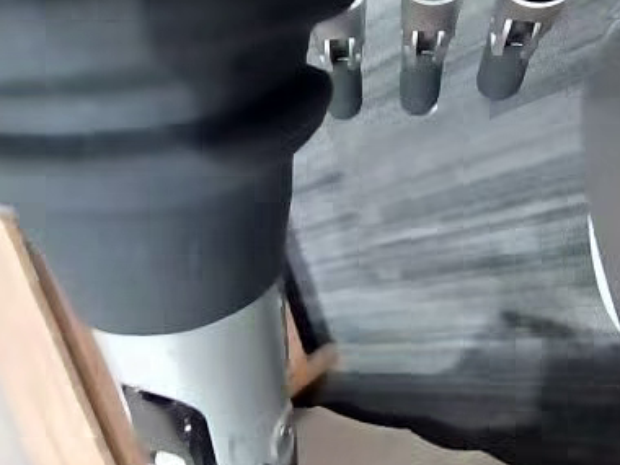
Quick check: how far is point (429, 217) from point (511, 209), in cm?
About 11.6 centimetres, straight-line.
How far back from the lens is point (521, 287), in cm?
It's about 63.3 centimetres away.
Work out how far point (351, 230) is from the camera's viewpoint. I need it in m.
The camera is 0.783 metres from point (351, 230).
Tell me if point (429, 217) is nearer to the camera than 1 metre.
yes
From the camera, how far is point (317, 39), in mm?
Around 142 millimetres.
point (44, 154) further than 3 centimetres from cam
yes
